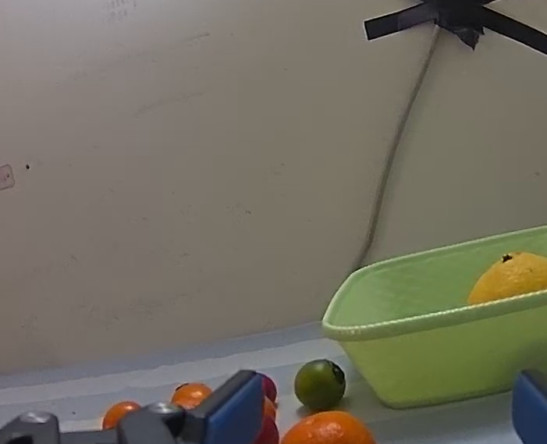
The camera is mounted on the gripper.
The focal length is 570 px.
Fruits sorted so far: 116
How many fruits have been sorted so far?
116 fruits

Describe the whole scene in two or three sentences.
A gripper reaches toward a pale surface holding several round fruits in orange, red and green. A light green plastic basket on the right has a yellow-orange fruit inside it. Behind them is a plain, slightly marked wall with a cable running up to some black tape.

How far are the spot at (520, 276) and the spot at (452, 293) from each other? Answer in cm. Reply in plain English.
Somewhere around 14.5cm.

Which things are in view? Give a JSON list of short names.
["light green basket", "yellow-orange fruit", "green round fruit", "orange fruits", "red round fruits", "gripper", "cable", "black tape", "wall"]

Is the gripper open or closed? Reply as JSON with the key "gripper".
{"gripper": "open"}

